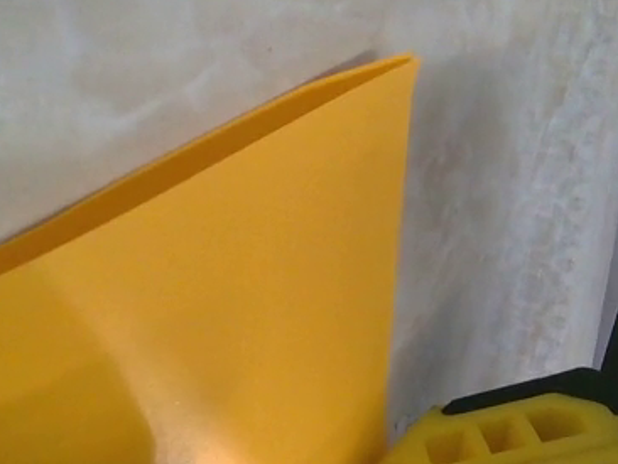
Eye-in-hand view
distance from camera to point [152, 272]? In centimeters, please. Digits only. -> 8.0
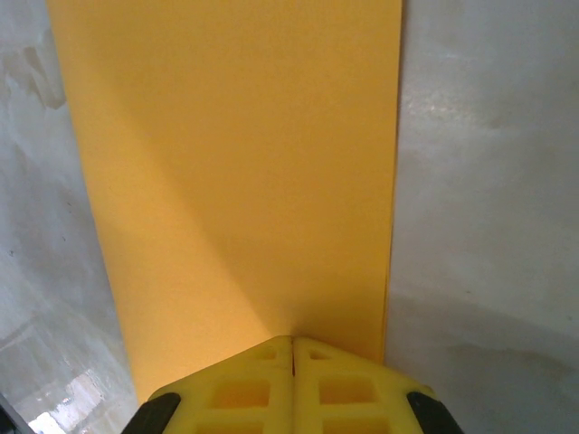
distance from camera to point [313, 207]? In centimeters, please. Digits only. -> 7.8
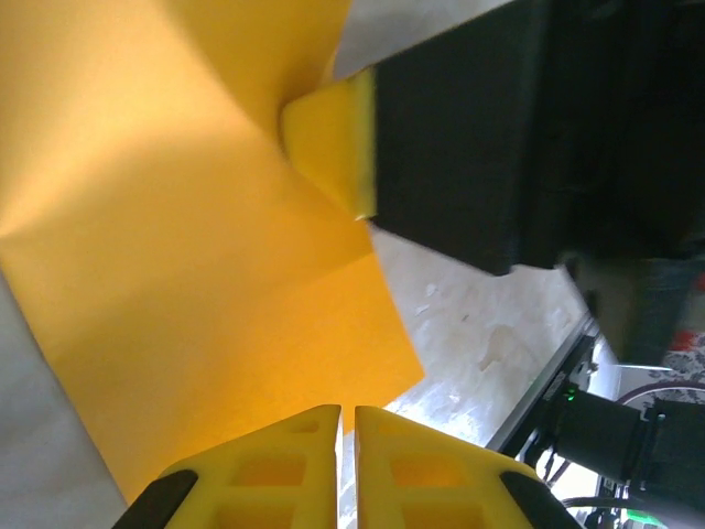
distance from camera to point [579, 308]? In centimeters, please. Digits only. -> 40.6
